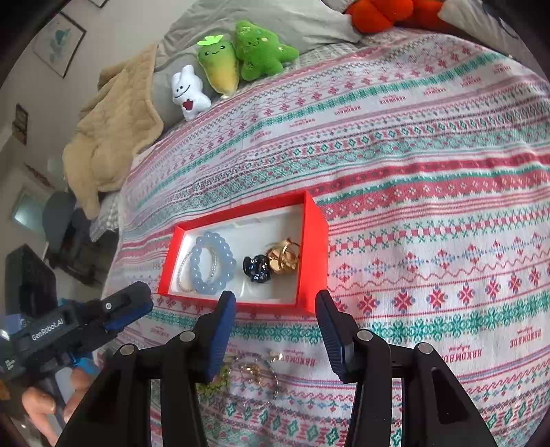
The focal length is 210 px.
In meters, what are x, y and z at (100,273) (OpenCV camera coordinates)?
(-1.548, 0.279, 1.382)

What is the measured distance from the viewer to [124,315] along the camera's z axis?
12.3 cm

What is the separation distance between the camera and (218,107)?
40.1cm

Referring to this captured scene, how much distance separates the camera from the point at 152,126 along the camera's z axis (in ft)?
2.027

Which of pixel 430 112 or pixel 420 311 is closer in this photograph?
pixel 420 311

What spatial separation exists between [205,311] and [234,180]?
181 millimetres

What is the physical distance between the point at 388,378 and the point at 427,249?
0.432ft

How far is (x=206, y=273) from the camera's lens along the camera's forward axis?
0.707 feet

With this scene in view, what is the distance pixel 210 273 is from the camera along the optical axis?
212 millimetres

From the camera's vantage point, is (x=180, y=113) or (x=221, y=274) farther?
(x=180, y=113)

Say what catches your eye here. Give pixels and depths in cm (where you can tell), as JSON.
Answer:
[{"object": "pale blue bead bracelet", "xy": [213, 262]}, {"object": "shallow red jewelry box", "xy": [310, 247], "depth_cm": 15.6}, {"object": "patterned bedspread", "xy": [429, 144], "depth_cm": 17.2}, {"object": "dark blue flower clip", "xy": [255, 269], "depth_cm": 17.2}]

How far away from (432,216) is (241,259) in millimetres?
181

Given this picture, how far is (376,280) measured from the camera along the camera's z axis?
157 millimetres

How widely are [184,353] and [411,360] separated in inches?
3.45

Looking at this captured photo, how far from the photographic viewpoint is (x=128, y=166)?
2.376ft

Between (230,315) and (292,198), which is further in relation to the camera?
(292,198)

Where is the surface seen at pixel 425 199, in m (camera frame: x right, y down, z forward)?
(0.134, -0.038, 0.154)

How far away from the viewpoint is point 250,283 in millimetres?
184
